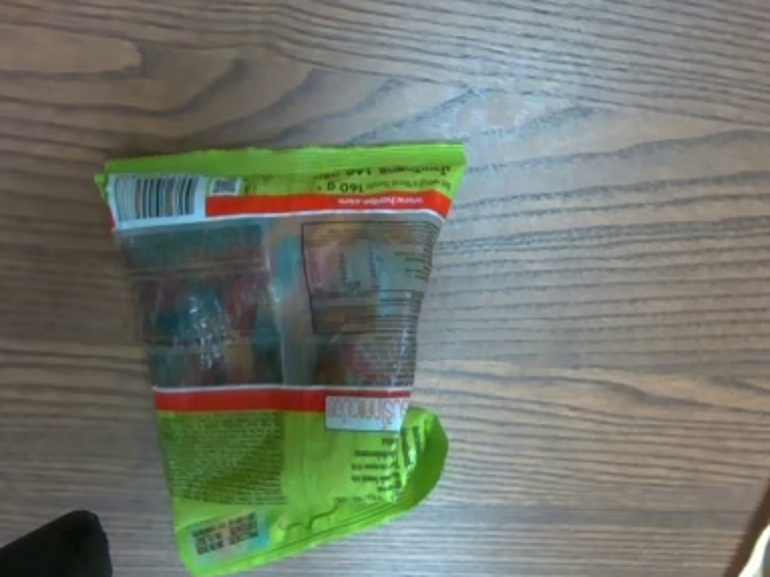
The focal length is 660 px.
[INFO] the green packet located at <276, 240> sideways distance from gripper: left by 62 mm
[INFO] approach-axis distance from the jaw tips to the green packet: 162 mm
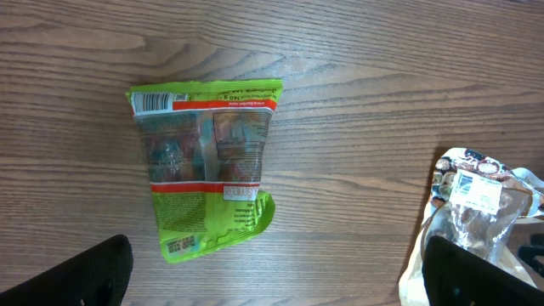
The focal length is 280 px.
[INFO] the green packet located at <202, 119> sideways distance from gripper: left by 62 mm
[INFO] approach-axis distance from the jaw tips to the green packet: 162 mm
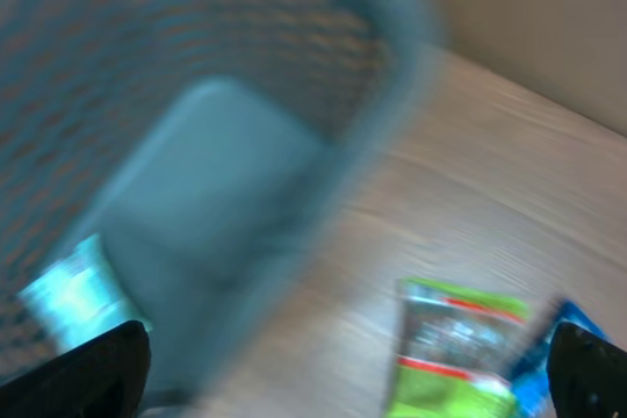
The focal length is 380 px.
[INFO] the pale green packet located at <463, 323> sideways distance from gripper: right by 146 mm
[INFO] approach-axis distance from the jaw tips to the pale green packet located at <463, 323>: 277 mm
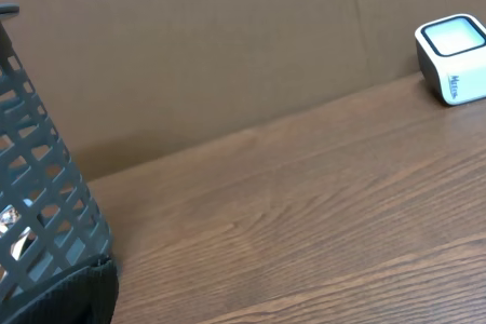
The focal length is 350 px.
[INFO] the grey basket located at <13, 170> sideways distance from gripper: left by 229 mm
[INFO] approach-axis distance from the jaw tips to the grey basket: 174 mm
